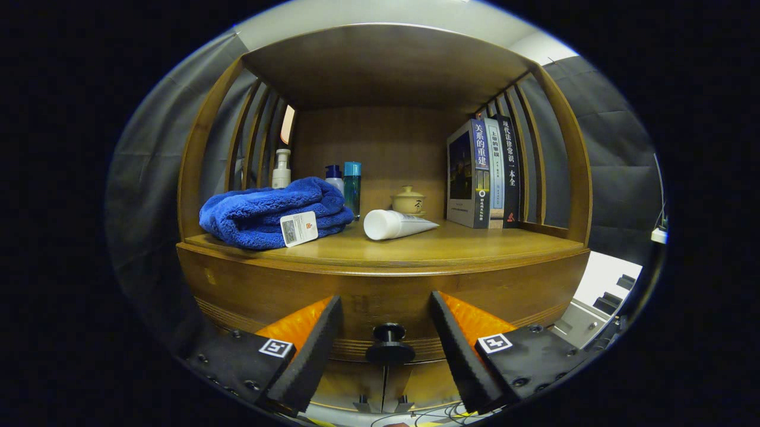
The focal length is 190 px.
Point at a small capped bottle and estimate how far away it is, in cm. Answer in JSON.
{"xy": [334, 176], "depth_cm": 43.6}
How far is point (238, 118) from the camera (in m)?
0.23
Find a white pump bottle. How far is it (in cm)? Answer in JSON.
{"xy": [281, 169], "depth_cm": 39.9}
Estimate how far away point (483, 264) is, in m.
0.16
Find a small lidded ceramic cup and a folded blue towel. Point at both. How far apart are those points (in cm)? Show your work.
Small lidded ceramic cup: at (408, 200), depth ≈ 43.5 cm
Folded blue towel: at (267, 213), depth ≈ 18.1 cm
Offset across the image ≈ 18.3 cm
Depth offset = 43.5 − 18.1 = 25.4 cm
Straight-line distance = √(offset across the image² + depth offset²) = √(18.3² + 25.4²) = 31.3 cm
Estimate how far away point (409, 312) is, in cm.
15.1
